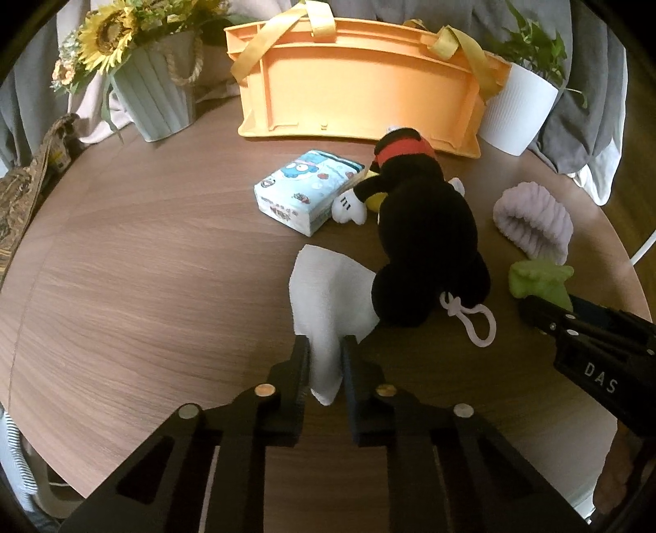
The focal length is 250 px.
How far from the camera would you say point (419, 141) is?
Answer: around 14cm
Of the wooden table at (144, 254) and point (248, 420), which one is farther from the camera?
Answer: the wooden table at (144, 254)
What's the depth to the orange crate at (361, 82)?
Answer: around 19cm
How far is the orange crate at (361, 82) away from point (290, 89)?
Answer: around 7cm
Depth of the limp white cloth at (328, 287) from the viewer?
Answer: around 13cm
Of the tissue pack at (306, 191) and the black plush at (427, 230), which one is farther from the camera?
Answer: the tissue pack
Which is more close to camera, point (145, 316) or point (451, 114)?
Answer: point (145, 316)
